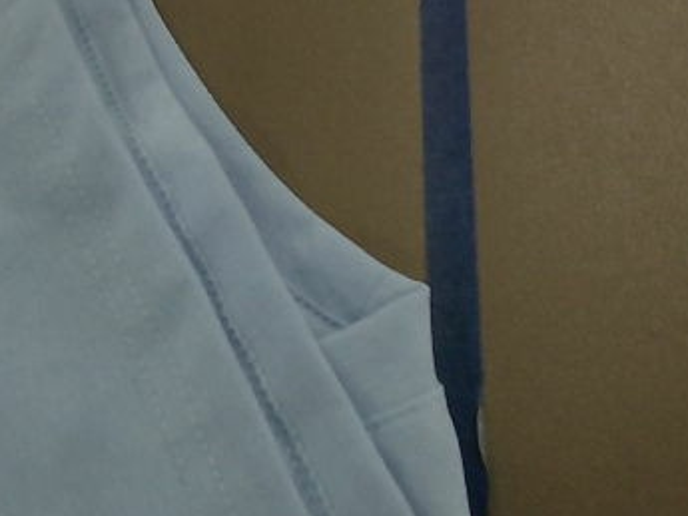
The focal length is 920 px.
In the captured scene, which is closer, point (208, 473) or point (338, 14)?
point (208, 473)

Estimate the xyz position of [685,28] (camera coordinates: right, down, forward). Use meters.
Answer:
(0.071, -0.048, 0.199)

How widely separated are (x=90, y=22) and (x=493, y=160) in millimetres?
97

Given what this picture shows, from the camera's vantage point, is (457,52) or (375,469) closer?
(375,469)

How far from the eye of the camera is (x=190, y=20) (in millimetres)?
209

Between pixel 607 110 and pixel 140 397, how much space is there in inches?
4.37

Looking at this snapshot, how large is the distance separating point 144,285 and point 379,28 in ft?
0.25

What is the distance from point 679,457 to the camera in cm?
17.4

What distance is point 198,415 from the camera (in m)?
0.18

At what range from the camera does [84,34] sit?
20.8 cm

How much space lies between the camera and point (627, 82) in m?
0.20

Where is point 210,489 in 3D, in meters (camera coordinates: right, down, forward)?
(-0.025, 0.044, 0.174)

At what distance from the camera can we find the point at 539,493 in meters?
0.17

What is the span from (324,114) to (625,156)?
0.06m

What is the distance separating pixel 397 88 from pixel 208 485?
9.1cm

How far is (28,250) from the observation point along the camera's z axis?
0.629ft

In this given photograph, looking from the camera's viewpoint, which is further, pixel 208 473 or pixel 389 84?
pixel 389 84

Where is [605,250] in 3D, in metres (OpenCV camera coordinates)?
(0.050, -0.002, 0.186)

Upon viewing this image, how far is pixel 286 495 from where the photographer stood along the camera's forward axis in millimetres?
172

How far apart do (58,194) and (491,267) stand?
9.2 centimetres

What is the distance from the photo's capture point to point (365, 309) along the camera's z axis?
18.2cm
